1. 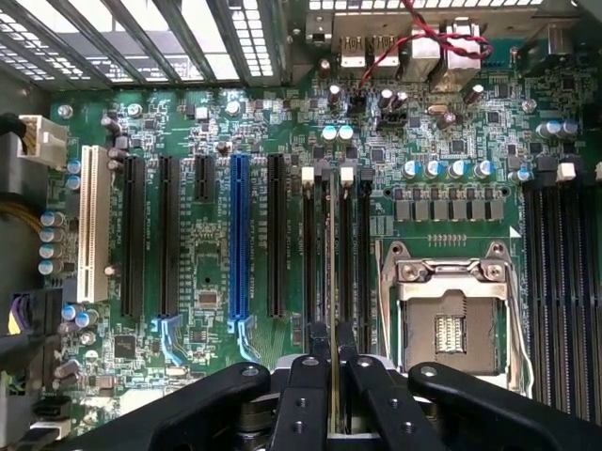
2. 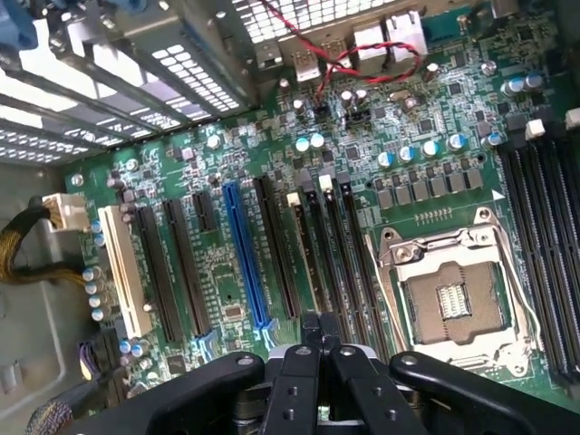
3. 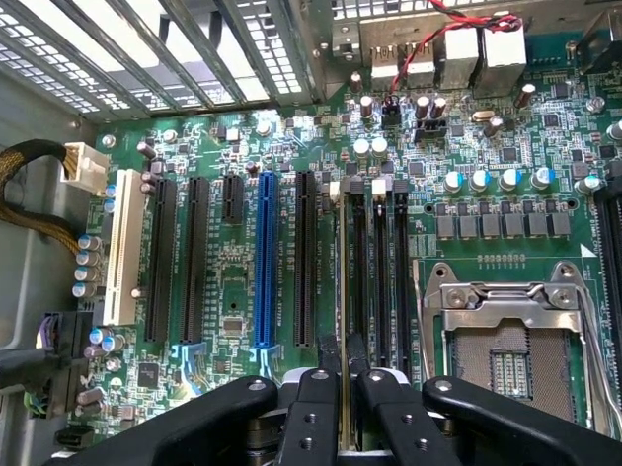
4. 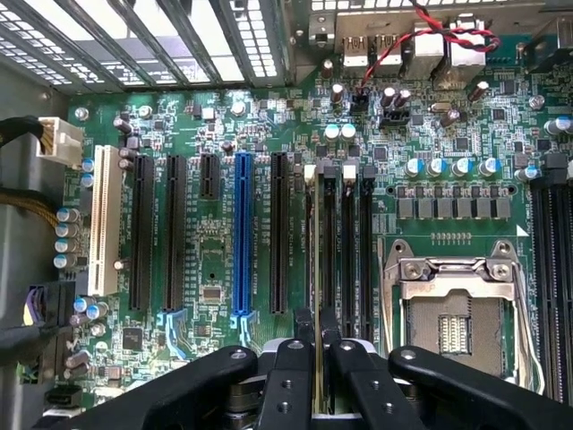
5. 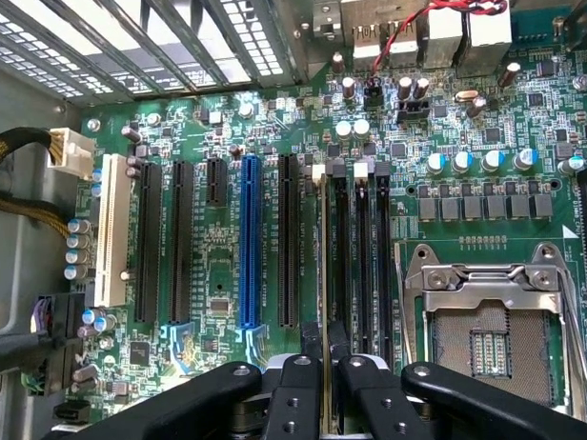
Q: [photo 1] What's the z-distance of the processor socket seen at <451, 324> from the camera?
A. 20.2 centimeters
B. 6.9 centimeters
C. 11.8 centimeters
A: A
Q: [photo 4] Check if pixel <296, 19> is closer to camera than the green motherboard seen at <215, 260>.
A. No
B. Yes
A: B
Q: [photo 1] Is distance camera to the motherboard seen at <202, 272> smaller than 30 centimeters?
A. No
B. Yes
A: B
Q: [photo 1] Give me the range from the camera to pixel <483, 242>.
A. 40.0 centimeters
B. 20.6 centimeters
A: B
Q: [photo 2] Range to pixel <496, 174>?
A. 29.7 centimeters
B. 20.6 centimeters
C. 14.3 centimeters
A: B
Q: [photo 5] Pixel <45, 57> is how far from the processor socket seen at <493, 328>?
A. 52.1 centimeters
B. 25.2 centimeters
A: B
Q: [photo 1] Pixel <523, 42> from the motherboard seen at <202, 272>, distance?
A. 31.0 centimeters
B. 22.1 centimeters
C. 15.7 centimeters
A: B
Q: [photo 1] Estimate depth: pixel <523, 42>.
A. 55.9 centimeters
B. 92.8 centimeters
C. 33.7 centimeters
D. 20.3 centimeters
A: D
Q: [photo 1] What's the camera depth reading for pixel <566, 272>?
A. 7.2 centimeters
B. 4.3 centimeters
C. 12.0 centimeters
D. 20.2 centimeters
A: D
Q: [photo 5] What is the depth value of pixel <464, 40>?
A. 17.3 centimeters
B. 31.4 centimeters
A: A
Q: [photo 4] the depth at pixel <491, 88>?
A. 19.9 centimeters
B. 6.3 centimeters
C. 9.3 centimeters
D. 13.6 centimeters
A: A
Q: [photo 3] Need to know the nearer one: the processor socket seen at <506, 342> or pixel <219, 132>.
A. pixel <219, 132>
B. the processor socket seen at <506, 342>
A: B
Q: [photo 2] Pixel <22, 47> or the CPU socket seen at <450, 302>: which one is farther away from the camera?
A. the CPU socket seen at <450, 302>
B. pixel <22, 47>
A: A
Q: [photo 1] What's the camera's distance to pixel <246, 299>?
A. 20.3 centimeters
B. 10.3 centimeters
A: A
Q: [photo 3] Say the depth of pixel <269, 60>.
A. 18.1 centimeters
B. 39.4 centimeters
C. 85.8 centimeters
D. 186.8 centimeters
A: A
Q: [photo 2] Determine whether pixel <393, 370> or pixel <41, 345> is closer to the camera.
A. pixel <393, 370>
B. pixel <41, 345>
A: A
